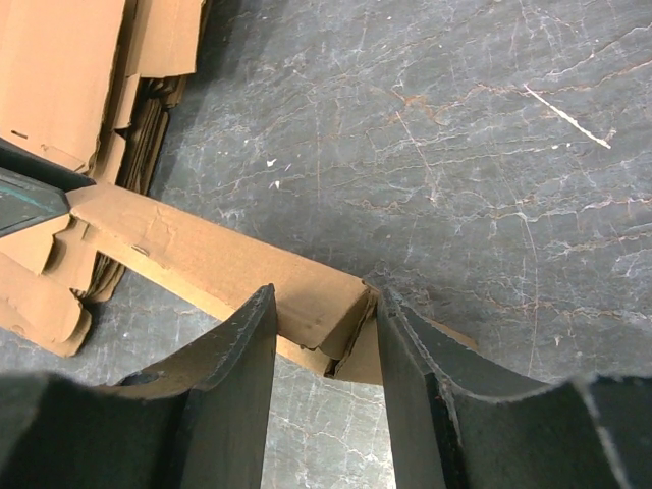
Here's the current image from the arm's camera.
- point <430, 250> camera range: 11.1in
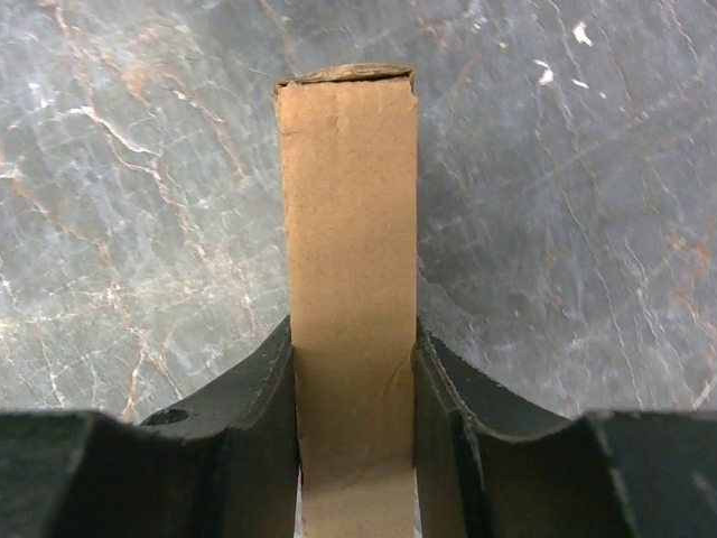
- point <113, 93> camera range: 9.1in
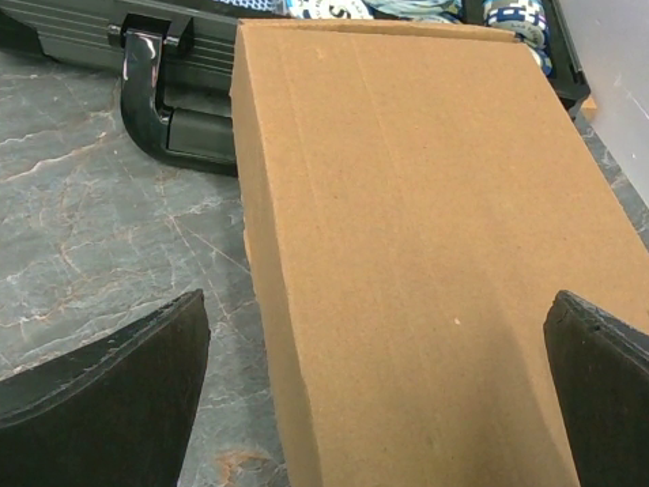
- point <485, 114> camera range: 9.0in
